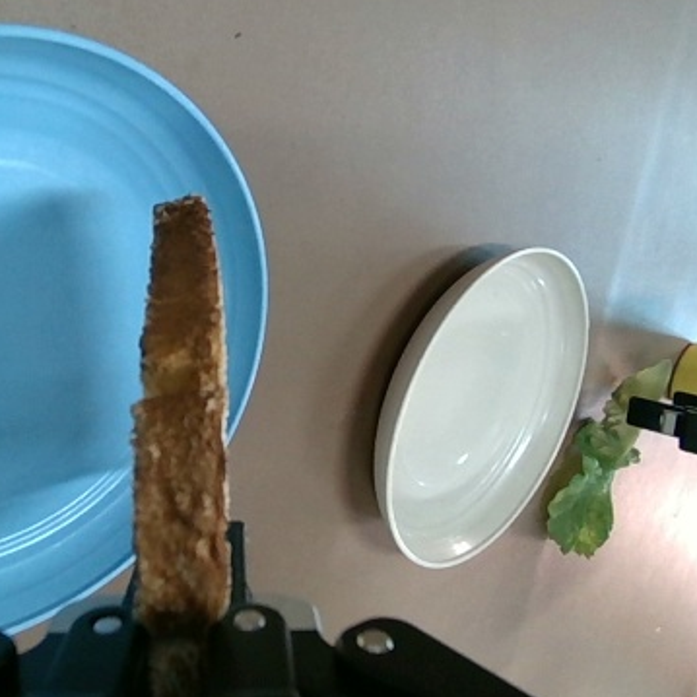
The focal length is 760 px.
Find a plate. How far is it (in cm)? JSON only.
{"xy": [478, 408], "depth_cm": 47.5}
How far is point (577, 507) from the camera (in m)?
0.595
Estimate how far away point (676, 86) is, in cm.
55.2
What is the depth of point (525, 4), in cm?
40.3
